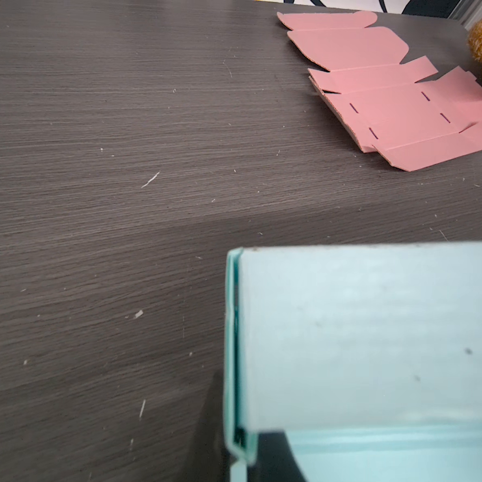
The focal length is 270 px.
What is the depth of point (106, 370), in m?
0.183
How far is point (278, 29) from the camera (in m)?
0.425
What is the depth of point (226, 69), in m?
0.355
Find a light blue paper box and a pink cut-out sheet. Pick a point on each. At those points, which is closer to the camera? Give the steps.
Light blue paper box: at (403, 354), depth ≈ 5.9 cm
Pink cut-out sheet: at (425, 122), depth ≈ 38.0 cm
Compare the depths: 5.9 < 38.0
Answer: light blue paper box
